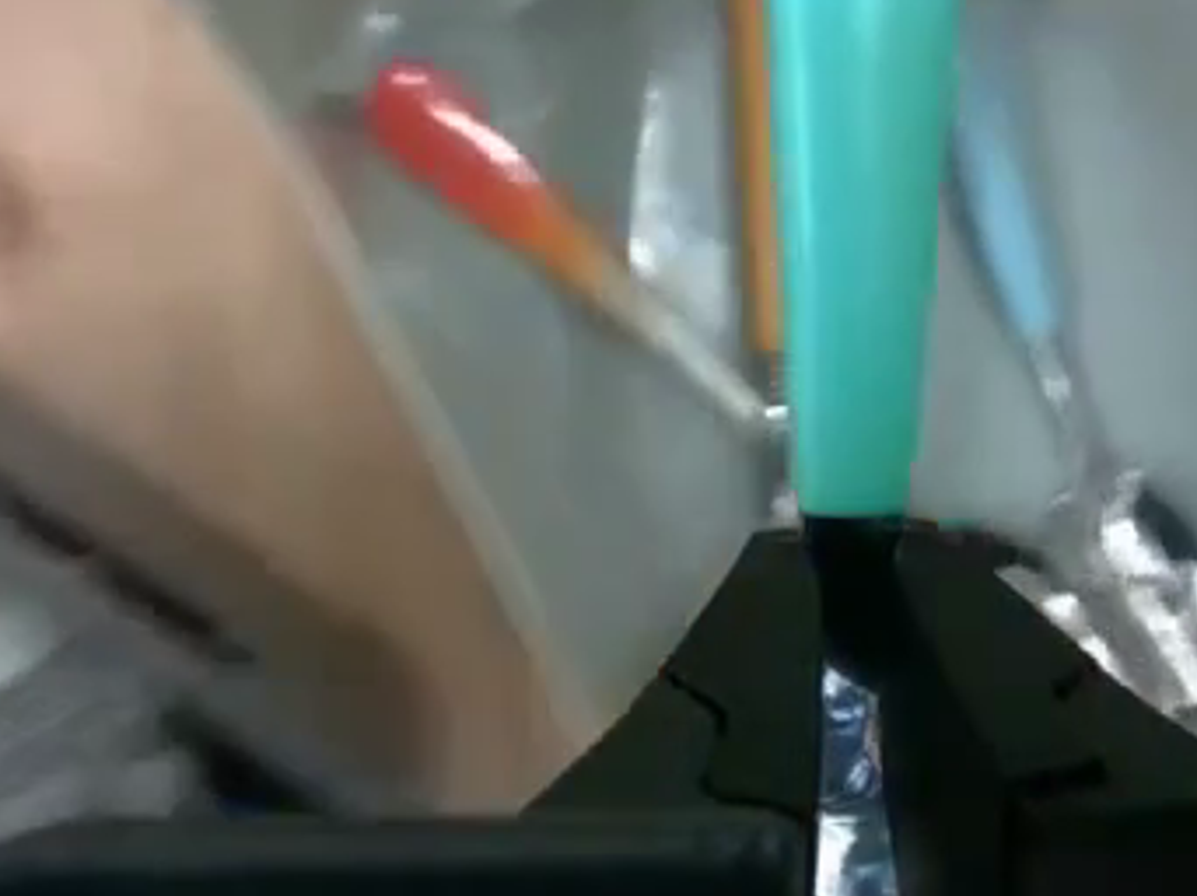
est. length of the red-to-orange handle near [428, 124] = 51 mm
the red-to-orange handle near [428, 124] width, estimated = 15 mm
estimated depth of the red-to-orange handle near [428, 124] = 190 mm
